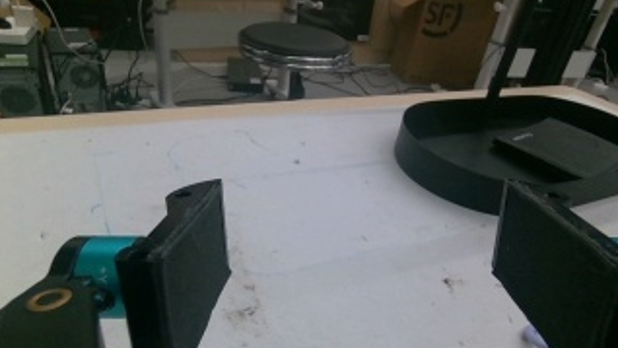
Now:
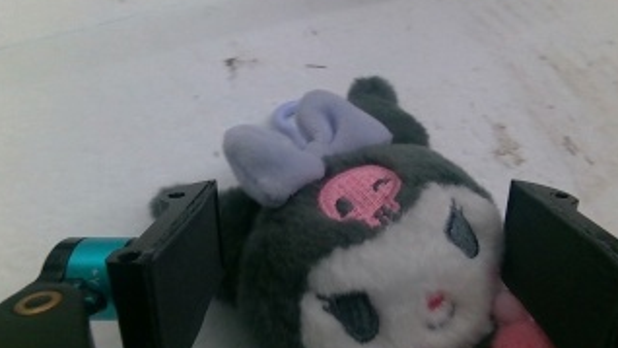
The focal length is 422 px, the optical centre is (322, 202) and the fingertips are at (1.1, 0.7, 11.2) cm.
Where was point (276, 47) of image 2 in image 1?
[471, 272]
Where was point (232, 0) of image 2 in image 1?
[431, 240]
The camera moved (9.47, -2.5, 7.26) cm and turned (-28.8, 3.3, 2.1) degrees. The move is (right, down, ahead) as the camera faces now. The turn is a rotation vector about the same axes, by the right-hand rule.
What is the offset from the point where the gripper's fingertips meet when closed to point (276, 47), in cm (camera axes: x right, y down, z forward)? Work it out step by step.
Same point in image 1: (471, 272)
Lens distortion: small
Without the rotation = (471, 272) rotated by (28.8, -3.3, -2.1) degrees = (449, 49)
Shift in x = 449 - 276 = 173 px
Pixels from centre = 449 - 322 = 127 px
Depth = (focal length * move right - pixels from centre * move ahead) / shift = (422 * 9.47 - 127 * 7.26) / 173 = (3996.34 - 922.02) / 173 = 3074.32 / 173 = 17.8 cm
Right of the camera = (x - centre x) * depth / focal length = (276 - 322) * 17.8 / 422 = -1.9 cm
Down from the camera = (y - centre y) * depth / focal length = (47 - 202) * 17.8 / 422 = -6.5 cm
From the fingertips = (right, down, depth) - fingertips = (-1.9, -6.5, 17.8) - (1.1, 0.7, 11.2) = (-3.0, -7.2, 6.6) cm
Between the fingers? no
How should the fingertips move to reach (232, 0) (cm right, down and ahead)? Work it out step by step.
Same point in image 1: (431, 240)
Lens distortion: small
Without the rotation = (431, 240) rotated by (28.8, -3.3, -2.1) degrees = (411, 14)
Shift in x = 411 - 232 = 179 px
Pixels from centre = 411 - 322 = 89 px
Depth = (focal length * move right - pixels from centre * move ahead) / shift = (422 * 9.47 - 89 * 7.26) / 179 = (3996.34 - 646.14) / 179 = 3350.2 / 179 = 18.7 cm
Right of the camera = (x - centre x) * depth / focal length = (232 - 322) * 18.7 / 422 = -4.0 cm
Down from the camera = (y - centre y) * depth / focal length = (0 - 202) * 18.7 / 422 = -9.0 cm
From the fingertips = (right, down, depth) - fingertips = (-4.0, -9.0, 18.7) - (1.1, 0.7, 11.2) = (-5.1, -9.7, 7.5) cm
Between the fingers? no
